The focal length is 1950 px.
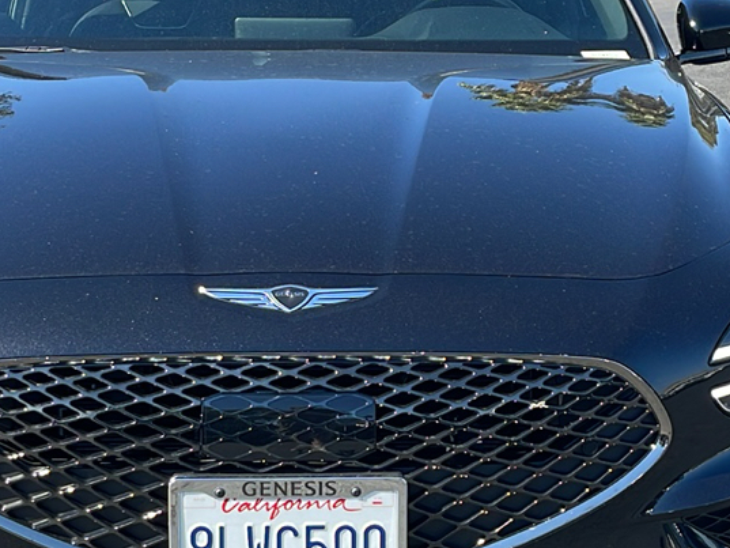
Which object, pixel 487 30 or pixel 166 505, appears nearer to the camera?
pixel 166 505

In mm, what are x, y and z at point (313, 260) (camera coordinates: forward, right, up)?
(3084, -81, 21)

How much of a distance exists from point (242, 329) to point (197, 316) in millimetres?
78

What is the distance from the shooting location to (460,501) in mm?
2919

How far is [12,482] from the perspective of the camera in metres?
2.92

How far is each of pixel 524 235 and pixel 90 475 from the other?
0.82 metres

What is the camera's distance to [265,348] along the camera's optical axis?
114 inches

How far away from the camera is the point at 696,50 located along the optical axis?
5.02m

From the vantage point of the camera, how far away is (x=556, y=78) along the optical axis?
13.8ft

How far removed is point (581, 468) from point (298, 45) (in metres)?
1.80

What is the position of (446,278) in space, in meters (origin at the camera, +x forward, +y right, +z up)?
(3.05, 0.13, -0.01)

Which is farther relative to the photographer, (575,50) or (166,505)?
(575,50)

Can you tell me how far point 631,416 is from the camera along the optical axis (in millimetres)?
2974

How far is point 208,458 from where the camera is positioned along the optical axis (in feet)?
9.47

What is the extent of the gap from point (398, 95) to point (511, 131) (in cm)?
31

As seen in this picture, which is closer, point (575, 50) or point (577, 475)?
point (577, 475)

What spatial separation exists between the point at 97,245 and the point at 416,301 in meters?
0.54

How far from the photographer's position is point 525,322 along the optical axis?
9.75 feet

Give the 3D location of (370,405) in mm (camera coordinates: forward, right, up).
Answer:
(2896, 8, -197)

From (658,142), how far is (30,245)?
1.25 metres

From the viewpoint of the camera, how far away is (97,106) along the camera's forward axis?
3.85 meters
